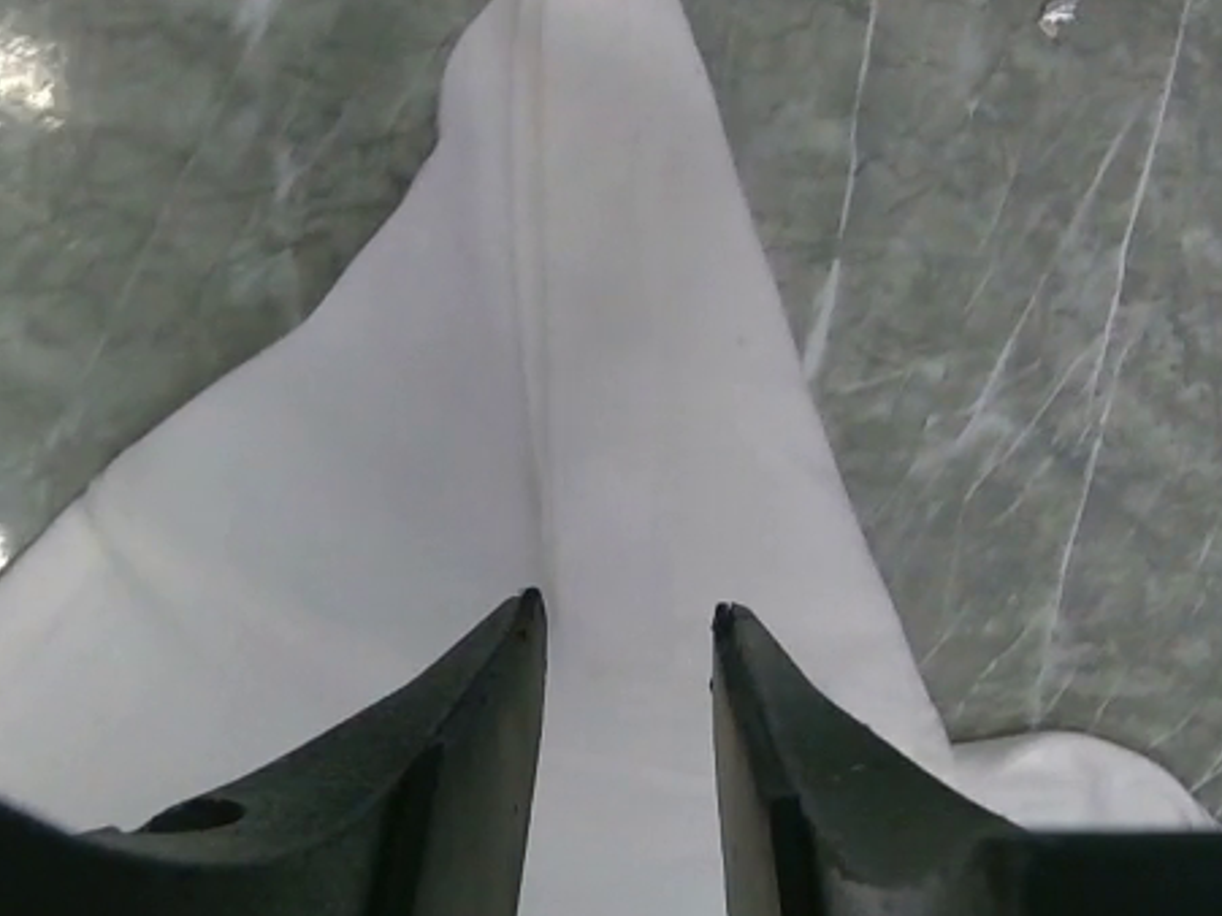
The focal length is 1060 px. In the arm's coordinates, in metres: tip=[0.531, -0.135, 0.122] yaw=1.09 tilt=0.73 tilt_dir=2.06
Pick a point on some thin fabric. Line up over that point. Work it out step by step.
Thin fabric: pixel (543, 388)
Where the gripper would land: (438, 452)
Error right in the image ≈ 0.025 m
Error up in the image ≈ 0.012 m
Image right, in the arm's axes = (cos(yaw), sin(yaw)) = (cos(1.09), sin(1.09)) = (0.462, 0.887)
Image up, in the arm's axes = (-sin(yaw), cos(yaw)) = (-0.887, 0.462)
Move = error right × image right + error up × image up = 0.025 × (0.462, 0.887) + 0.012 × (-0.887, 0.462) = (0.001, 0.028) m
Goal = tip + move = (0.531, -0.135) + (0.001, 0.028) = (0.532, -0.107) m
Length of the move = √(0.001² + 0.028²) = 0.028 m
Lined up already (within 0.02 m)? 0.028 ≥ 0.02, so no
